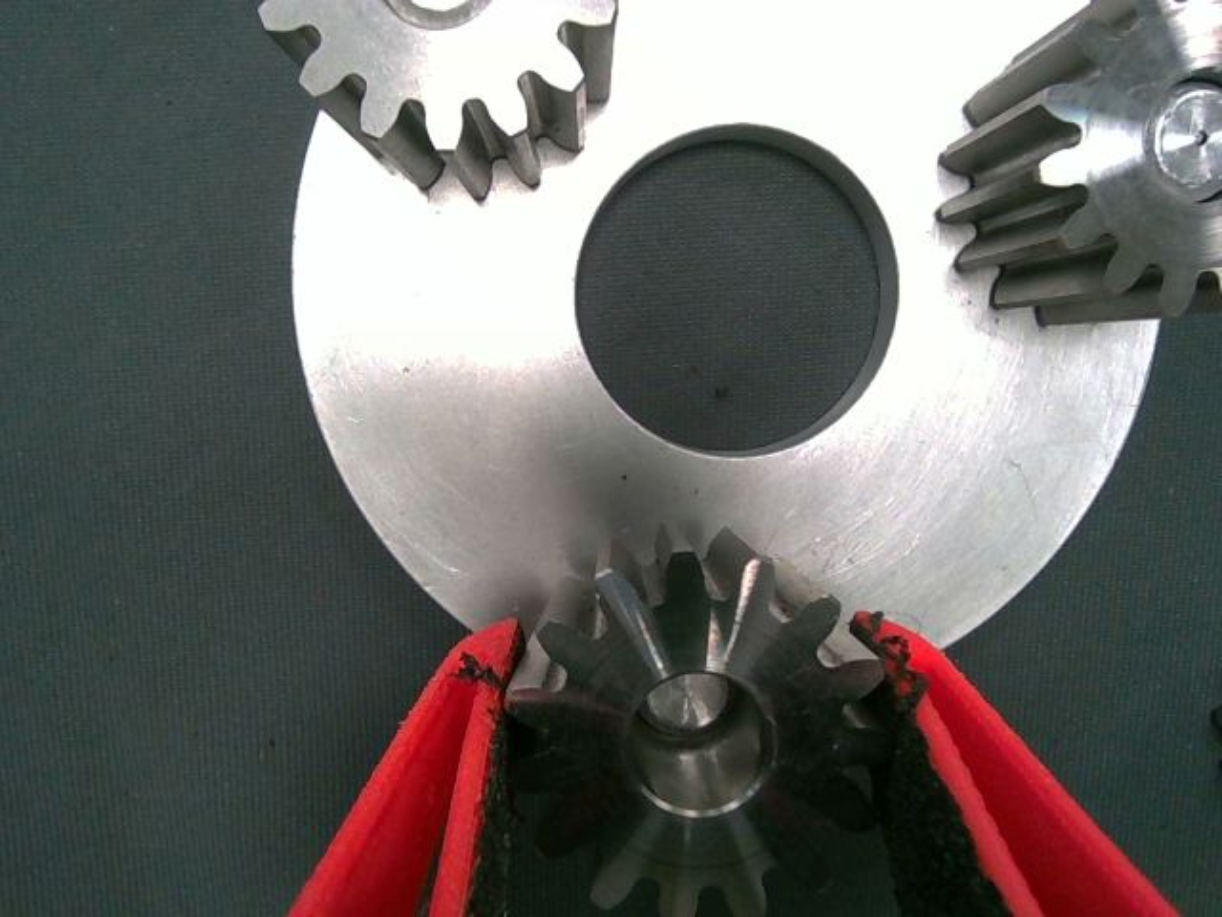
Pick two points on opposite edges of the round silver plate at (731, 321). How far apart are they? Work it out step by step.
Actual size ≈ 11.3 cm
Edges: (296, 321), (1033, 321)
Size in pixels = 1033 - 296 = 737 px
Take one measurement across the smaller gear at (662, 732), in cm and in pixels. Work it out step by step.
Actual size ≈ 3.4 cm
Edges: (534, 747), (849, 712)
Size in pixels = √((849 - 534)² + (747 - 712)²) = 317 px
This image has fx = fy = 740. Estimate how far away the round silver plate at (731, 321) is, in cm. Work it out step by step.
Depth = focal length × actual size / size in pixels = 740 × 11.3 / 737 = 11.3 cm
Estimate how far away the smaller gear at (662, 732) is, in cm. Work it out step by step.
Depth = focal length × actual size / size in pixels = 740 × 3.4 / 317 = 7.9 cm
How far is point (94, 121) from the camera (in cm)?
11.2
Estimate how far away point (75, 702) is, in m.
0.122
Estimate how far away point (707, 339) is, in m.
0.119
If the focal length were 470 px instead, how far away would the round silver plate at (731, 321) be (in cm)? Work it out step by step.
Depth = focal length × actual size / size in pixels = 470 × 11.3 / 737 = 7.2 cm
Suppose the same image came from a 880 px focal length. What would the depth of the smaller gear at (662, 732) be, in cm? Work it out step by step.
Depth = focal length × actual size / size in pixels = 880 × 3.4 / 317 = 9.4 cm
